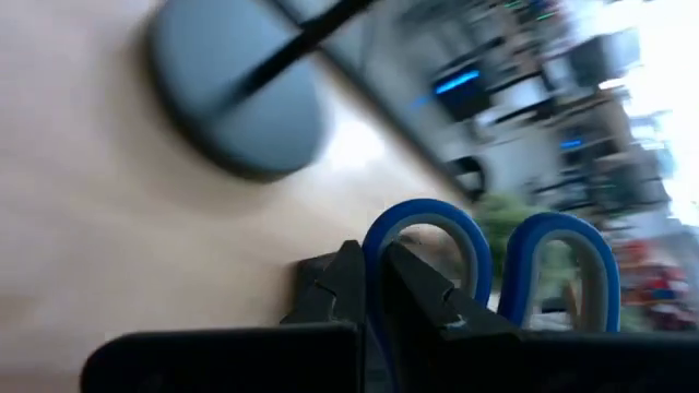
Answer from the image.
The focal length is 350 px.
distance camera to the point at (410,194) (meters) ... 0.48
the point at (552,27) depth value (meters) ... 3.51
more distant of the point at (202,245) / the point at (551,107) ... point at (551,107)
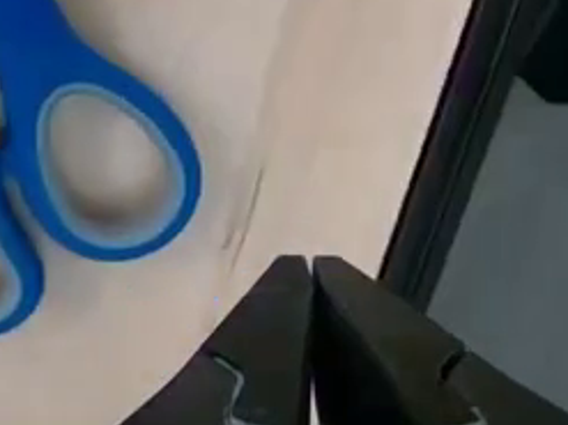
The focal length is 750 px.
distance camera to the point at (77,1) (meters) ... 0.15
the point at (111,359) depth value (meters) ... 0.20
more distant of the point at (424,74) / the point at (93,1) ... point at (424,74)
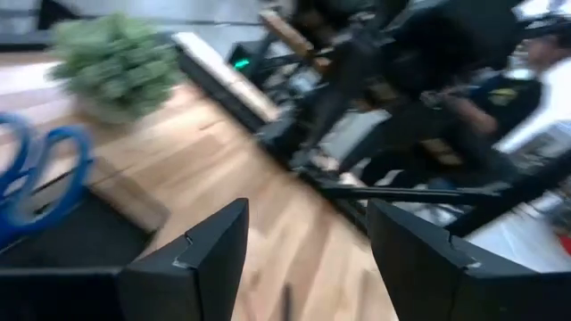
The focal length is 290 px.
distance camera to the point at (35,264) (meters) ... 0.26
the point at (30,54) depth value (meters) ... 0.42
